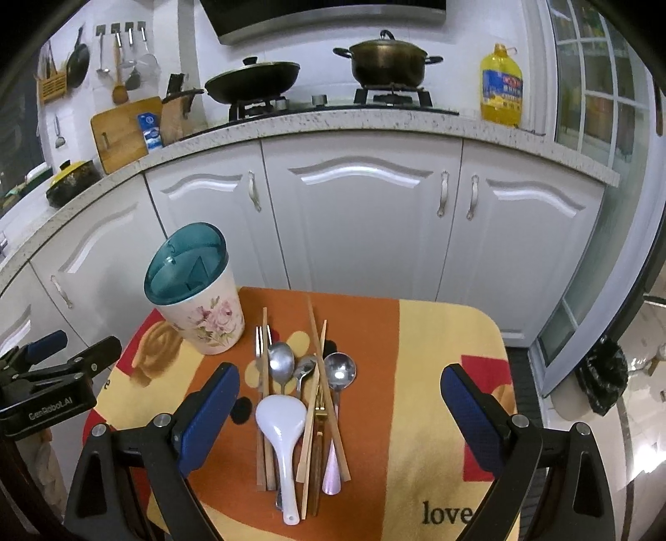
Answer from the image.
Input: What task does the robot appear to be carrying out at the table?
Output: It appears to be sorting the utensils on the table, possibly to place them in the floral container.
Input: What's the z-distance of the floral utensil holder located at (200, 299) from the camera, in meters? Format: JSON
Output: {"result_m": 0.252}
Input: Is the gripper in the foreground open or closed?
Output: It is open.
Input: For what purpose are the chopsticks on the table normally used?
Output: They are normally used for picking up and eating food.
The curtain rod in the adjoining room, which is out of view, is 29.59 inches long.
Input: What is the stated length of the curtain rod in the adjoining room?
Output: 29.59 inches
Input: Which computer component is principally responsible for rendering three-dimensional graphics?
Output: The graphics processing unit (GPU).
